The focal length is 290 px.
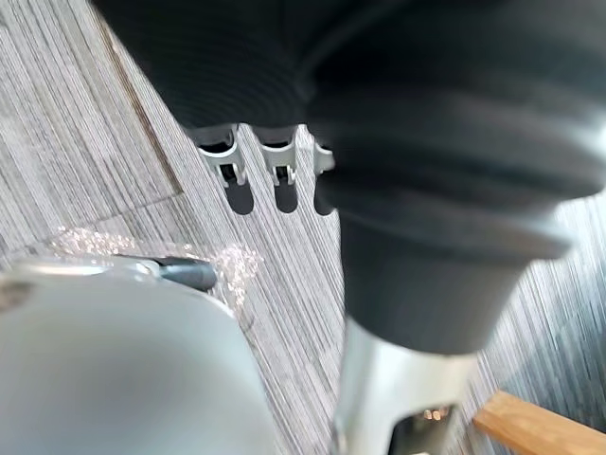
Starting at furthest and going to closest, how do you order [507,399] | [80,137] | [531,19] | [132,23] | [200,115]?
[507,399], [80,137], [200,115], [132,23], [531,19]

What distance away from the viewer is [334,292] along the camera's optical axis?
0.786 m

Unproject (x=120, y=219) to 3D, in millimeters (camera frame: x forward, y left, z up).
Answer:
(612, 406, 35)

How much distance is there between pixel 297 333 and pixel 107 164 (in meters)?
0.583

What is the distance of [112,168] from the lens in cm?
60.3

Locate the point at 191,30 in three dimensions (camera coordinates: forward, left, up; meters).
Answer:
(0.061, 0.025, 0.043)

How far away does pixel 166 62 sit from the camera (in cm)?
7.0

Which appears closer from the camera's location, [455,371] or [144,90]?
[455,371]

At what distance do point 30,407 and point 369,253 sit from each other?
0.165 meters

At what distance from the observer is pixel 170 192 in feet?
2.091

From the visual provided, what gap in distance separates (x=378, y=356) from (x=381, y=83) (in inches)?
2.33

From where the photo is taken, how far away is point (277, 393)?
74.7 centimetres

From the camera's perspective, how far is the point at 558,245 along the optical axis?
0.194 feet

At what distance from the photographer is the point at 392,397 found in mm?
69

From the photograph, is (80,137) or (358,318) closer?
(358,318)

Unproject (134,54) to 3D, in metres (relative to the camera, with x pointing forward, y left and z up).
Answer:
(0.070, 0.043, 0.044)

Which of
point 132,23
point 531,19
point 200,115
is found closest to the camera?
point 531,19

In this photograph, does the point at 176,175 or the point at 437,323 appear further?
the point at 176,175

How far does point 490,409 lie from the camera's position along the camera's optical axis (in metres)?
0.982

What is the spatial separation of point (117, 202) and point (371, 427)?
0.696m

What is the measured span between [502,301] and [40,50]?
2.758 feet

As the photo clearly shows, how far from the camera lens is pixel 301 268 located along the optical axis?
74.4 cm
